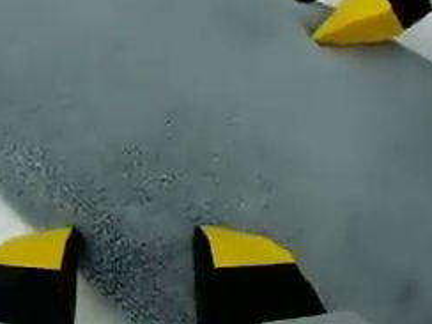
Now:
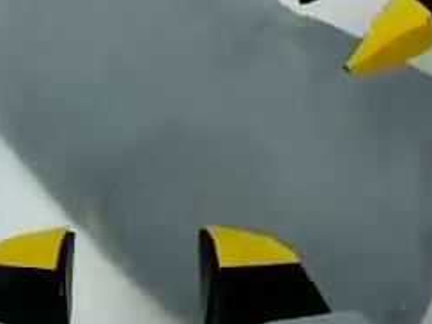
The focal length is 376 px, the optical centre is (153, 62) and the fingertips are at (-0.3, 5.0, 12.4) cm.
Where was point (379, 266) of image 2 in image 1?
[405, 274]
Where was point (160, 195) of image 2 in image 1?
[149, 181]
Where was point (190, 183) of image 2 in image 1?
[185, 168]
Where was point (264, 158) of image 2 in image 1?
[271, 145]
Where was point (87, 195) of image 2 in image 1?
[60, 177]
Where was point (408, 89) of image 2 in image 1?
[422, 86]
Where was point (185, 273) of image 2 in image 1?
[177, 272]
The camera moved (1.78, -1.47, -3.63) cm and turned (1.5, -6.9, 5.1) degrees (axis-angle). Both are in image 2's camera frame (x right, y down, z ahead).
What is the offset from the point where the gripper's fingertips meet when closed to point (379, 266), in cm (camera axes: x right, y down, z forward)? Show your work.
In image 1: (405, 274)
Lens distortion: too large to triangulate
Depth: about 14.2 cm
Right of the camera: about 11.3 cm
Down from the camera: about 10.2 cm
From the fingertips = (right, down, depth) - fingertips = (11.3, 10.2, 14.2) - (-0.3, 5.0, 12.4) = (11.6, 5.2, 1.8) cm
Between the fingers? no
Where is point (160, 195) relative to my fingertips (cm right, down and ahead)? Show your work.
In image 1: (149, 181)
Lens distortion: small
Corrected for the turn = (149, 181) rotated by (-1.5, 6.9, -5.1) degrees = (206, 191)
Parallax in x = 206 - 160 = 46 px
Pixels from centre = 206 - 153 = 53 px
Depth = (focal length * move right - pixels from centre * move ahead) / parallax = (376 * 1.78 - 53 * (-3.63)) / 46 = (669.28 - (-192.39)) / 46 = 861.67 / 46 = 18.7 cm
Right of the camera: about 0.3 cm
Down from the camera: about 6.9 cm
From the fingertips = (right, down, depth) - fingertips = (0.3, 6.9, 18.7) - (-0.3, 5.0, 12.4) = (0.6, 1.9, 6.3) cm
Between the fingers? no
